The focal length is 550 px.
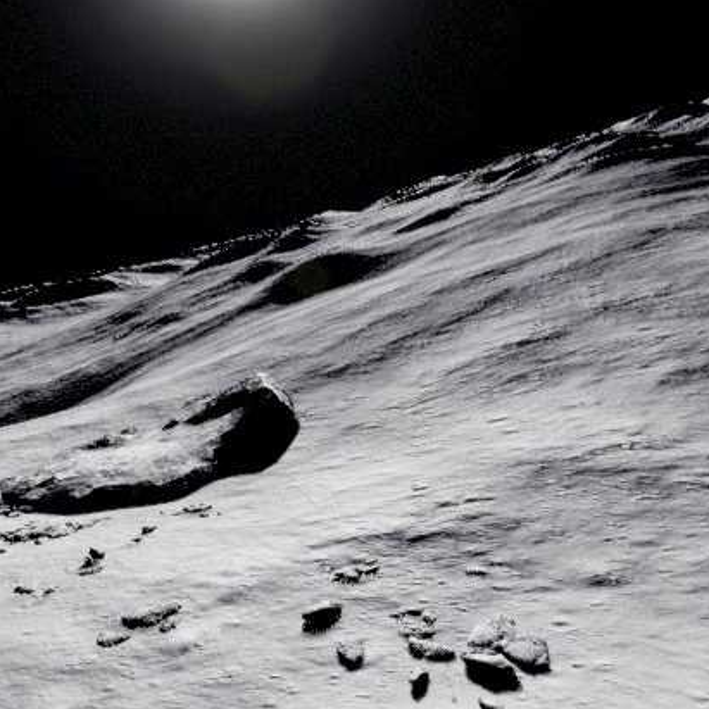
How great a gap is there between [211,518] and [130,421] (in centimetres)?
4301

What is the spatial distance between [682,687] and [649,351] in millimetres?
32905

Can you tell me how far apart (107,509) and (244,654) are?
945 inches

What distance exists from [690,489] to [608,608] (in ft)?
29.7

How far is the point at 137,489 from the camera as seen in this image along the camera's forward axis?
37477 mm

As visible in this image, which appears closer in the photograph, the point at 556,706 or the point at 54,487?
the point at 556,706

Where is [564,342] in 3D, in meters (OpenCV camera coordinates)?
(18.55, -0.85, 50.10)

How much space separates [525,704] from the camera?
1307 cm

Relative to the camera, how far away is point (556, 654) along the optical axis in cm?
1493

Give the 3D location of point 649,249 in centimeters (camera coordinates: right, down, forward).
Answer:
(3649, -1275, 7134)

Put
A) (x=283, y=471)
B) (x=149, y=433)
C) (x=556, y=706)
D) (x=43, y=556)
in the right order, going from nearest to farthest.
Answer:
(x=556, y=706)
(x=43, y=556)
(x=283, y=471)
(x=149, y=433)

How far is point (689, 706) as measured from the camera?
12.7 meters

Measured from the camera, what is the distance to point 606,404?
34.8 meters

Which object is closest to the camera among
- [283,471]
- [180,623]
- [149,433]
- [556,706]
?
[556,706]

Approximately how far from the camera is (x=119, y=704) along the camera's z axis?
46.7 feet

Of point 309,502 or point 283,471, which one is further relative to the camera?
point 283,471

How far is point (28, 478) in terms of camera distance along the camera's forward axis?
4320 cm

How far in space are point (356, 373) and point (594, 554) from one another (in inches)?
1811

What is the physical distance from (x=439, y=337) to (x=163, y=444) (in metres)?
34.5

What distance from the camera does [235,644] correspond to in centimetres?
1665

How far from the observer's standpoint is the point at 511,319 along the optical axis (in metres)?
62.9

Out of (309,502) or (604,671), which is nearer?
(604,671)

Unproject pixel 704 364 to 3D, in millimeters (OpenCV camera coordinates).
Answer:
(22552, 843, 36909)
